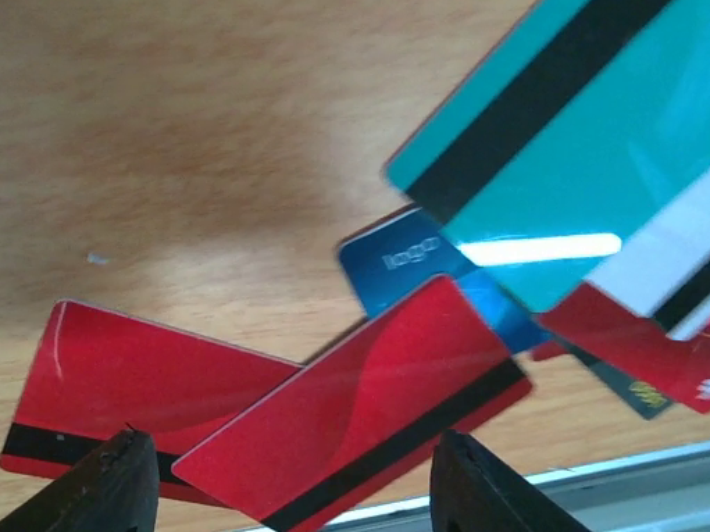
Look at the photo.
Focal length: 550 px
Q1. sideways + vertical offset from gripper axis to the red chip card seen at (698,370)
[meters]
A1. 0.114 to the right and 0.020 down

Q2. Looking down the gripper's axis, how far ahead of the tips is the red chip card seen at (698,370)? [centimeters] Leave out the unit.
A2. 5.6

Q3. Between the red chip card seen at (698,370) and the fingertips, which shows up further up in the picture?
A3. the red chip card seen at (698,370)

